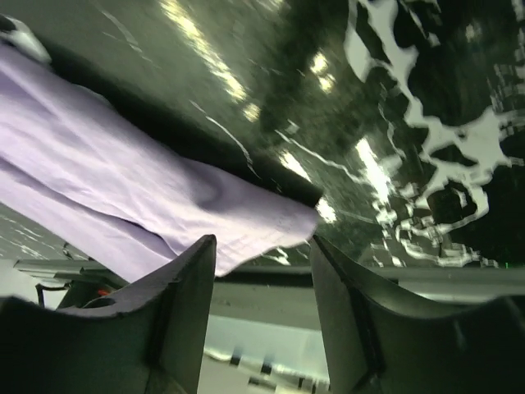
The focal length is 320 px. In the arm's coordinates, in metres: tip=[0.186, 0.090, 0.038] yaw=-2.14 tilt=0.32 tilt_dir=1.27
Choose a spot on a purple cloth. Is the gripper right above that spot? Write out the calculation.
Purple cloth: pixel (83, 172)
Spot straight below the gripper: (272, 212)
Gap right in the image ≈ -0.116 m
Gap up in the image ≈ -0.009 m (measured in the arm's xy plane; from this camera angle, the point appears above the landing spot)
Image right, in the arm's axes = (cos(yaw), sin(yaw)) = (cos(-2.14), sin(-2.14)) = (-0.539, -0.842)
Image up, in the arm's axes = (-sin(yaw), cos(yaw)) = (0.842, -0.539)
Move = gap right × image right + gap up × image up = -0.116 × (-0.539, -0.842) + (-0.009) × (0.842, -0.539) = (0.055, 0.103) m
New position = tip + move = (0.186, 0.090) + (0.055, 0.103) = (0.241, 0.193) m
Distance to move = √(0.055² + 0.103²) = 0.117 m
Lined up (within 0.02 m)? 0.117 ≥ 0.02, so no
